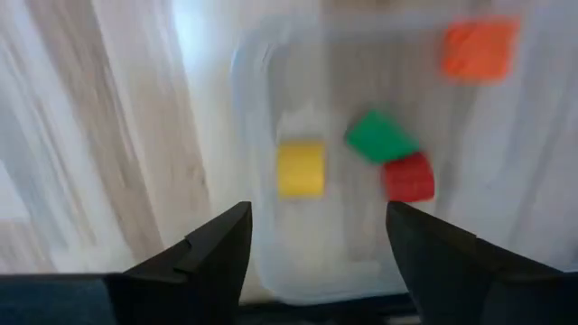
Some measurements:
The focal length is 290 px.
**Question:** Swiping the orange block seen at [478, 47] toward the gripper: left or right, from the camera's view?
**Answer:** Left

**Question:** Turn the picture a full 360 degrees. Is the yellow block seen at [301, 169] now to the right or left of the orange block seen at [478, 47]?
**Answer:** Left

